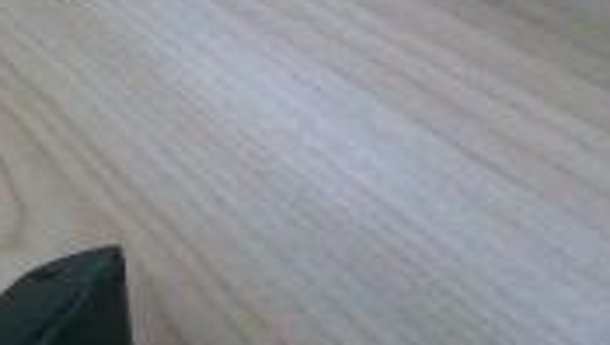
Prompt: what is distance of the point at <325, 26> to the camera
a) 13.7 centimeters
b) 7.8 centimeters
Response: a

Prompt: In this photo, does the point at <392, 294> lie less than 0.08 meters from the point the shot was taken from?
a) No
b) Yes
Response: a

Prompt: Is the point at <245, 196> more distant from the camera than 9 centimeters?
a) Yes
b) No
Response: a

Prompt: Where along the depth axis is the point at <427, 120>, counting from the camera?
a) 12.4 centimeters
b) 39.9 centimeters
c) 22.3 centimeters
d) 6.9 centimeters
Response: a

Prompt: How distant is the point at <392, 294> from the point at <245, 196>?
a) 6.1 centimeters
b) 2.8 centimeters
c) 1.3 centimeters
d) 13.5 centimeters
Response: b

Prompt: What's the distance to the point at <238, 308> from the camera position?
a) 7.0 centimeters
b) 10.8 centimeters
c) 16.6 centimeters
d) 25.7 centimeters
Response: b

